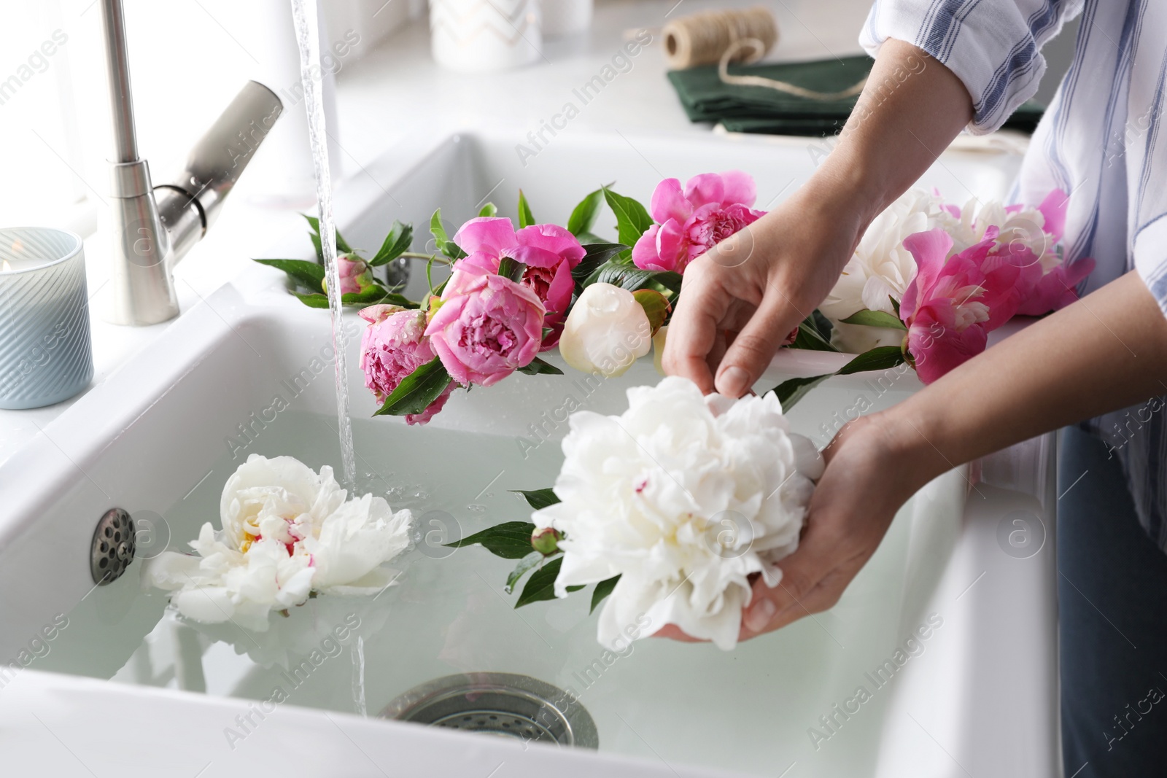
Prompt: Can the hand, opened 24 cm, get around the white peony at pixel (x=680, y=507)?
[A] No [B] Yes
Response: B

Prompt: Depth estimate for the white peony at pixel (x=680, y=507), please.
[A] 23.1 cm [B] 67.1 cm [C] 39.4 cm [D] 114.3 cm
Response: B

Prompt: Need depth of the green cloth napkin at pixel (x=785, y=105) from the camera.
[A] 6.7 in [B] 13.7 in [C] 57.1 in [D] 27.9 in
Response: C

